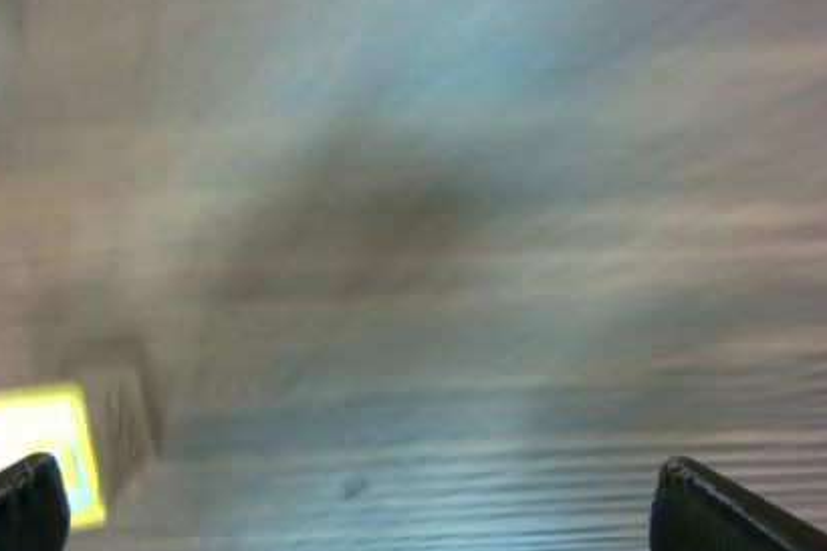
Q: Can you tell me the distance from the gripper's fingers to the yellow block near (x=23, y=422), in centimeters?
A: About 8.2 centimeters.
